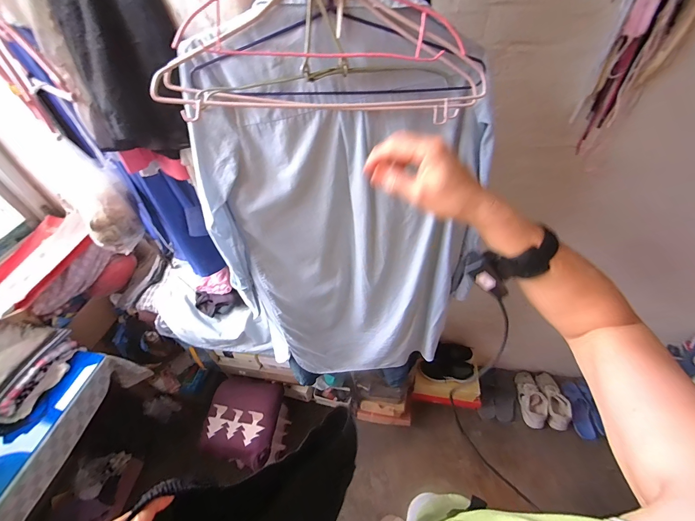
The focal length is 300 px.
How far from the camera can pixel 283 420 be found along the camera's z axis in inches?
55.35

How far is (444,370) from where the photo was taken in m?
1.355

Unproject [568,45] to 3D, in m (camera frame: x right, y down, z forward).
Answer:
(0.463, -0.452, 0.639)

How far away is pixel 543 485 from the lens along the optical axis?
49.33 inches

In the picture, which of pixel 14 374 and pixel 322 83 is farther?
pixel 14 374

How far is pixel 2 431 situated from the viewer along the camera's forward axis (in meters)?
0.866

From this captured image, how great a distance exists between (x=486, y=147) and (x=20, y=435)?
1487mm

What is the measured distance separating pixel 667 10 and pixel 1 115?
1.787 meters

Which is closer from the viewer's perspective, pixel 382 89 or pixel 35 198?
pixel 382 89

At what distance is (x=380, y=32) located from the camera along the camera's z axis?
40.7 cm

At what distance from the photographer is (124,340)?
1209 mm

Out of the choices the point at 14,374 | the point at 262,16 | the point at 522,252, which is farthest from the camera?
the point at 14,374

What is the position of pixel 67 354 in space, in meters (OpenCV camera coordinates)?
(-0.918, 0.308, 0.996)

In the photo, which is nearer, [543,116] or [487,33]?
[487,33]

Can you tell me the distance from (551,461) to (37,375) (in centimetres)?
191.8

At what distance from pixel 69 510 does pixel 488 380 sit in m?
1.880

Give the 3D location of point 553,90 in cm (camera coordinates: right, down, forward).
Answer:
(47.6, -39.4, 70.3)

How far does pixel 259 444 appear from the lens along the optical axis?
116.8cm

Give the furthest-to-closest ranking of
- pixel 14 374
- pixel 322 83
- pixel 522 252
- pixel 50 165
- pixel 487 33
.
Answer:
pixel 50 165 → pixel 14 374 → pixel 487 33 → pixel 322 83 → pixel 522 252

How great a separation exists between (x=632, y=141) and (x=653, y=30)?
0.328 metres

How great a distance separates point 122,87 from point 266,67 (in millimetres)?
232

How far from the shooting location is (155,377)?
1.334 meters

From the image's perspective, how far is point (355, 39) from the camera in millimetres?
416
